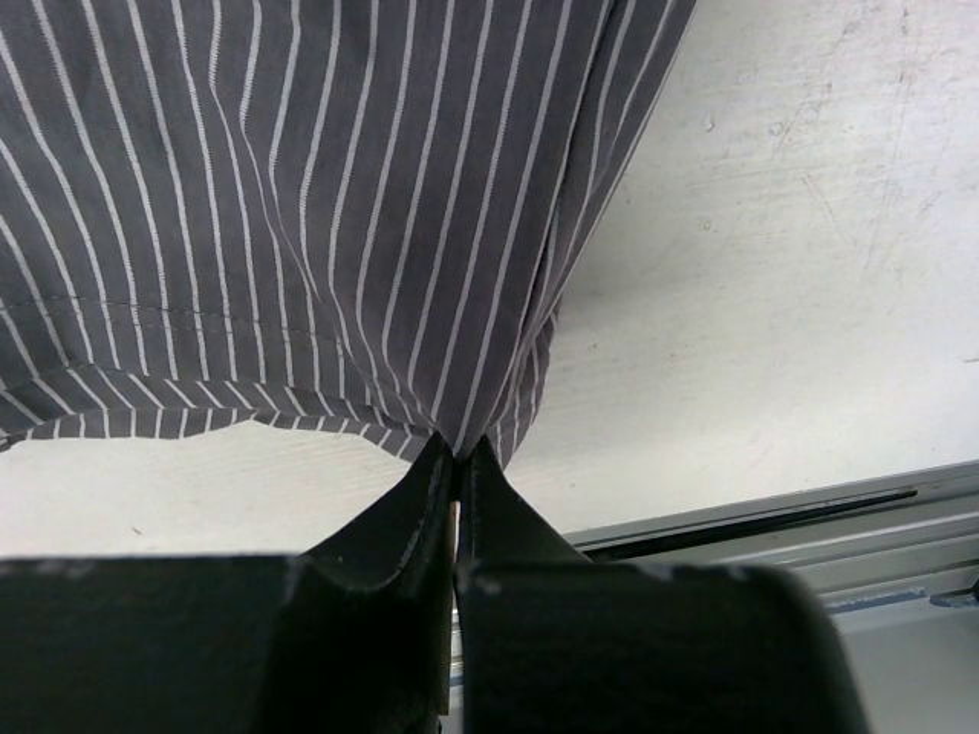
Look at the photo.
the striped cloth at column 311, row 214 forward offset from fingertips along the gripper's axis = 0.030 m
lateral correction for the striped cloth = Left by 0.034 m
